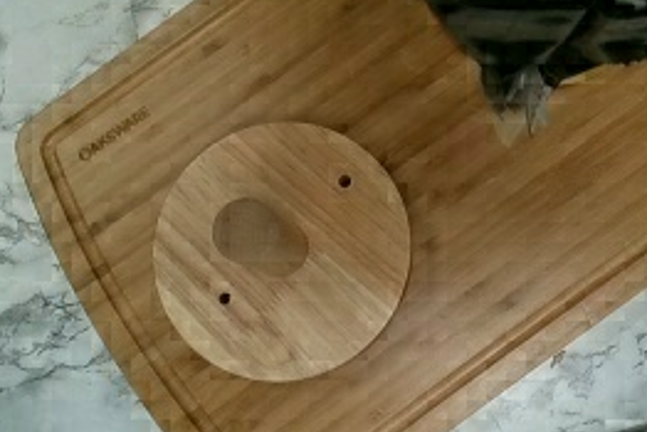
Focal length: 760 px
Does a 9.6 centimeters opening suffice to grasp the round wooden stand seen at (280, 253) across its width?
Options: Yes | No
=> No
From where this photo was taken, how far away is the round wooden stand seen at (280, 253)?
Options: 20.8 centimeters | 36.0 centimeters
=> 36.0 centimeters
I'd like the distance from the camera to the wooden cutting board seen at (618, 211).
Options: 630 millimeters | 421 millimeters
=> 421 millimeters
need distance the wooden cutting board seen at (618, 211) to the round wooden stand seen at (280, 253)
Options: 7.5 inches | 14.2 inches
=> 7.5 inches
